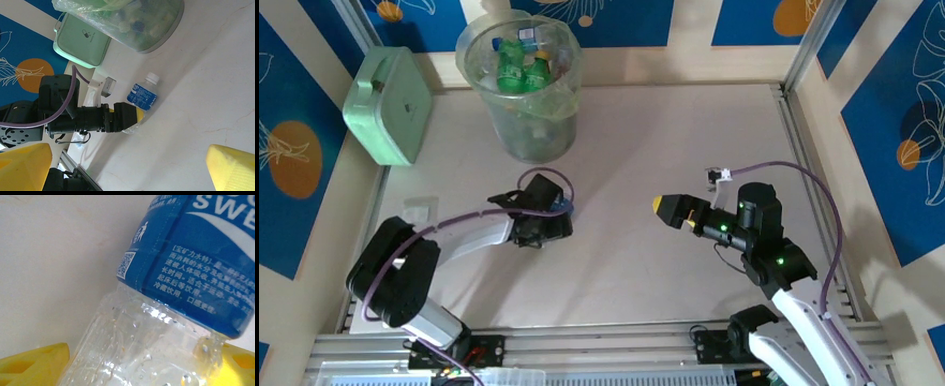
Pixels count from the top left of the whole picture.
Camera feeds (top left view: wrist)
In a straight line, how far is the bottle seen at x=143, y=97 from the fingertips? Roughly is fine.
About 11 inches.
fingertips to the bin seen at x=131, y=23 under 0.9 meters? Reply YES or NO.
YES.
